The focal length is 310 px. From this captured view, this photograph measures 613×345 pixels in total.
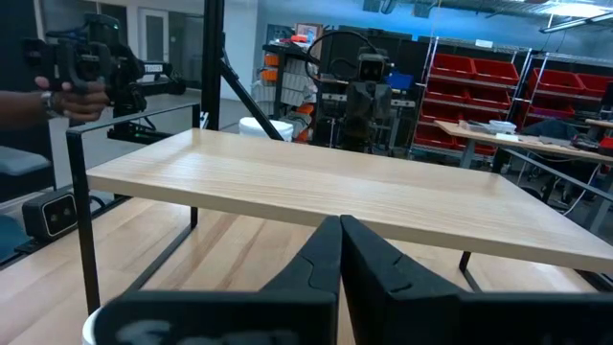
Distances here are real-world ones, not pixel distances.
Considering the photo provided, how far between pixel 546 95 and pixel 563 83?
0.24 meters

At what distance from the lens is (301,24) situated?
12.002 ft

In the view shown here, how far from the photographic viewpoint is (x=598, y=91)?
147.36 inches

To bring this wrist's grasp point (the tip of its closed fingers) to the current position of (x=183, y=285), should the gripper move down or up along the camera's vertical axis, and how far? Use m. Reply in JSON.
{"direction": "down", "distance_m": 0.103}

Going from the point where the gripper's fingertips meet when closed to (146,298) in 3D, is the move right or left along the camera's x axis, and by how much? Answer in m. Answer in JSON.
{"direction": "left", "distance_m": 0.029}

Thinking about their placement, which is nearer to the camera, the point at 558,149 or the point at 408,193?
the point at 408,193

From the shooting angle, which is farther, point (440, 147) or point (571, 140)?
point (440, 147)

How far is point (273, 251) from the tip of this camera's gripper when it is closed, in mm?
328

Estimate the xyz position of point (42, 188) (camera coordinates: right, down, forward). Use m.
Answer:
(-1.865, 0.105, 2.163)

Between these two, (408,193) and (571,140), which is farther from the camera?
(571,140)

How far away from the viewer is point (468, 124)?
271.7 cm

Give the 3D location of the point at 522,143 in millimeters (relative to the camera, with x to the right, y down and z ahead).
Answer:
(1551, -217, 2209)

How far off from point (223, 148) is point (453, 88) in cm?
420.5

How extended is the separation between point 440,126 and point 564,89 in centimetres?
240.8

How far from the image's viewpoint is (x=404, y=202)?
25.5 centimetres

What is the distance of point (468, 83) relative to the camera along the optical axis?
3868 mm

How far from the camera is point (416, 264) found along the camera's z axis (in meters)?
0.07

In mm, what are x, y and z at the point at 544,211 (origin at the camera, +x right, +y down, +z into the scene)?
(215, 34, 278)

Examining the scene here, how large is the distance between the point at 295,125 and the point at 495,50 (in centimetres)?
291.0

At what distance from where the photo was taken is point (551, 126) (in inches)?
106.83

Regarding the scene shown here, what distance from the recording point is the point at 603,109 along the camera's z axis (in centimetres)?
377.4

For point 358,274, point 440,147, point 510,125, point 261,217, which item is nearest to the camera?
point 358,274

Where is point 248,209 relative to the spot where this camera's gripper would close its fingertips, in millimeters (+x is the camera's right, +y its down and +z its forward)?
(-52, 7, 112)

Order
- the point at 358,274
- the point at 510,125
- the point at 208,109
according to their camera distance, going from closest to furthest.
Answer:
1. the point at 358,274
2. the point at 208,109
3. the point at 510,125

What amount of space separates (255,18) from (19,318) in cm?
432.1

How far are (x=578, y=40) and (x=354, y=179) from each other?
5027mm

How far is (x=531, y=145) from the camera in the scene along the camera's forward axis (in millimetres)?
2201
